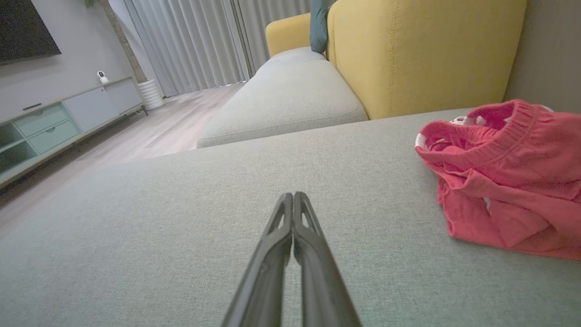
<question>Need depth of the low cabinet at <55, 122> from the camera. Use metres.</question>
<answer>1.809</answer>
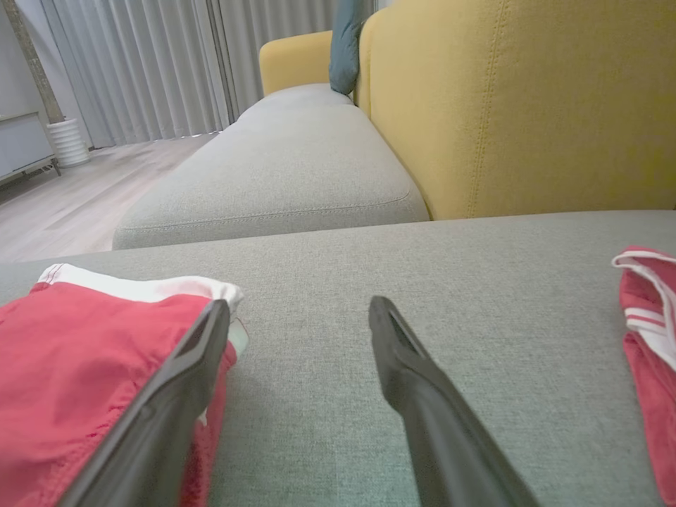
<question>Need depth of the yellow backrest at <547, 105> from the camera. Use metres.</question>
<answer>0.439</answer>
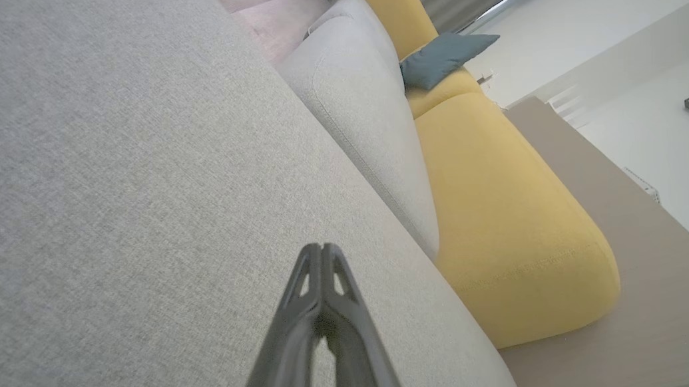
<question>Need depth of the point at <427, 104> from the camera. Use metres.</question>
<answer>1.739</answer>
